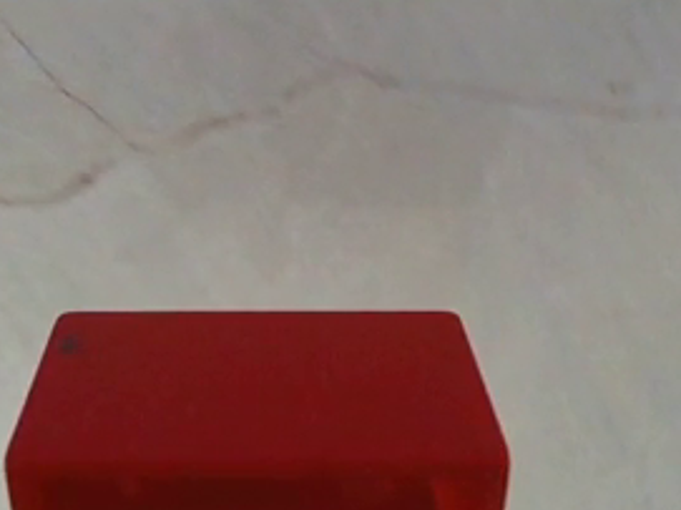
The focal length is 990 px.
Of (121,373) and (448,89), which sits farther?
(448,89)

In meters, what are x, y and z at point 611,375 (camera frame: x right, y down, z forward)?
(0.045, 0.020, 0.170)

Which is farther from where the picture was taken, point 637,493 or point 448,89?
point 637,493

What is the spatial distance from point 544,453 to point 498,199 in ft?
0.15

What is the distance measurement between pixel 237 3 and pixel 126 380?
93 millimetres

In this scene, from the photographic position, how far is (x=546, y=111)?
0.16 metres

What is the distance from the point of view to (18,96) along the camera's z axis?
15.4cm

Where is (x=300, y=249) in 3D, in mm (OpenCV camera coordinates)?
(-7, -1, 163)

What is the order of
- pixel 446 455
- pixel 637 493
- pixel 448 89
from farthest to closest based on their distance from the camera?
pixel 637 493
pixel 448 89
pixel 446 455

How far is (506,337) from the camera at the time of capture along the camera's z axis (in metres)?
0.17

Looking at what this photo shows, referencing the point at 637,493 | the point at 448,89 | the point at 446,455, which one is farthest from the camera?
the point at 637,493

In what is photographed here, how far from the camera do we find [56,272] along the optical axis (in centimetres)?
16.3

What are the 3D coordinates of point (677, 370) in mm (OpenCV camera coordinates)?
(56, 19, 170)

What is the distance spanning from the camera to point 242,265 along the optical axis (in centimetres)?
16.3

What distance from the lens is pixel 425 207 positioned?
0.528 feet

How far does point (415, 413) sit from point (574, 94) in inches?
3.88

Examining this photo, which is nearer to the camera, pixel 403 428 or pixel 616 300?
pixel 403 428

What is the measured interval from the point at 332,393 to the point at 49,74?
0.10 m

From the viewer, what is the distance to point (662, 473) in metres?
0.18

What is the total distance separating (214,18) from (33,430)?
0.324 feet

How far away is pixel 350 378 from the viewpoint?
7.3 centimetres

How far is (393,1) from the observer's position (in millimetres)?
151
